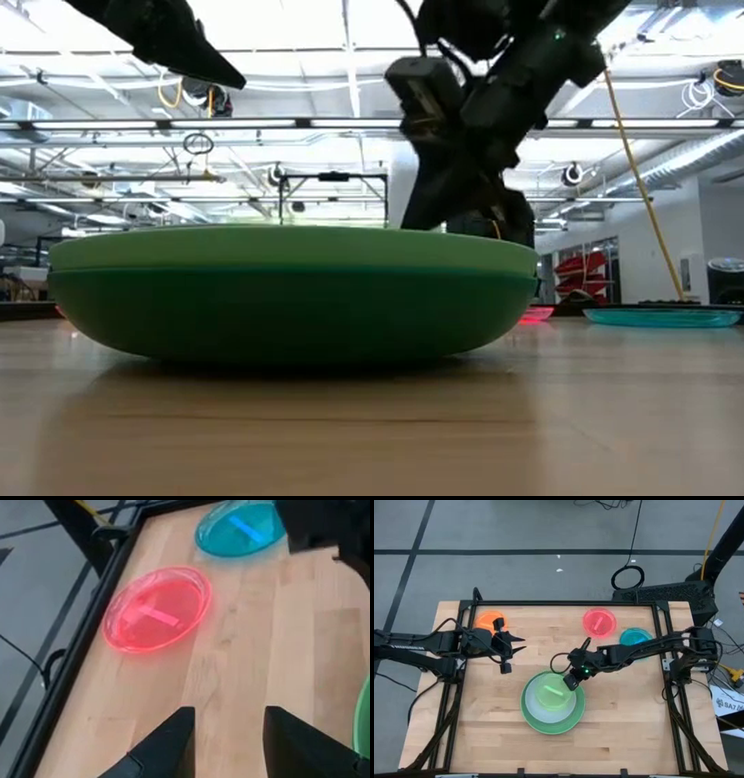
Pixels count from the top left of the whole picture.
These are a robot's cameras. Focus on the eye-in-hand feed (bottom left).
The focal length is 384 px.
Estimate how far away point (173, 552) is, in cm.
63.4
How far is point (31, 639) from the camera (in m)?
2.479
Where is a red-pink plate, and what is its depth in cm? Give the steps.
Position in the image: (157, 610)
Edges: (103, 634), (209, 586)
Size in the image = √((209 - 103)² + (634 - 586)²) = 116 px
Physical size ≈ 16.8 cm
Distance = focal length × physical size / size in the image = 384 × 16.8 / 116 = 55.6 cm
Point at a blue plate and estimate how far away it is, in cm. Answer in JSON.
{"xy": [241, 527], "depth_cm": 60.8}
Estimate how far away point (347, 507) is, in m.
0.230
